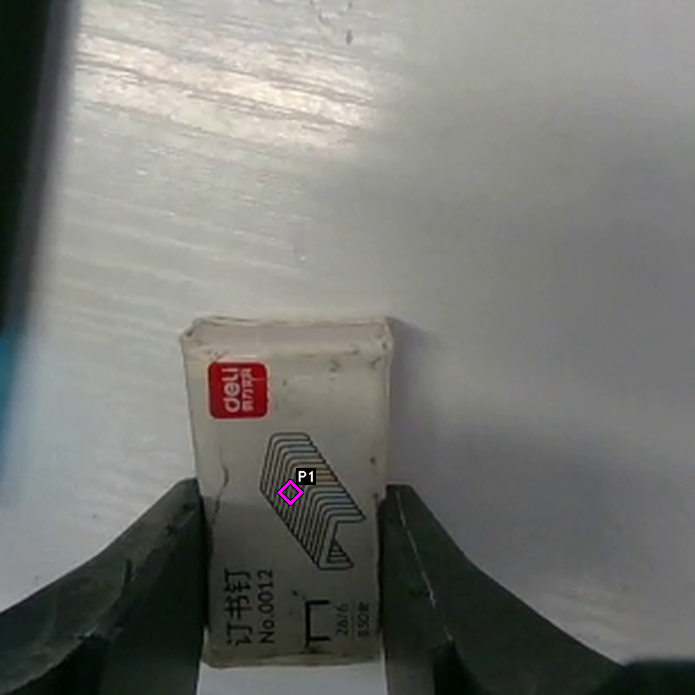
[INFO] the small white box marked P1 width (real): 0.027 m
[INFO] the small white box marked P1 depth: 0.131 m
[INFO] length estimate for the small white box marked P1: 0.052 m
